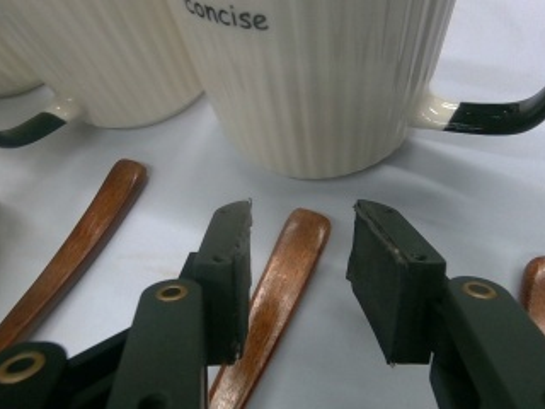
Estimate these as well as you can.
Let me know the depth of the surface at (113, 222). roughly 146 mm
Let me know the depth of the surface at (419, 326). roughly 73 mm
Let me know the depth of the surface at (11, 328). roughly 125 mm
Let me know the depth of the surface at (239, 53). roughly 95 mm
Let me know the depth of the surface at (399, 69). roughly 101 mm
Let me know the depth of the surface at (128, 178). roughly 152 mm
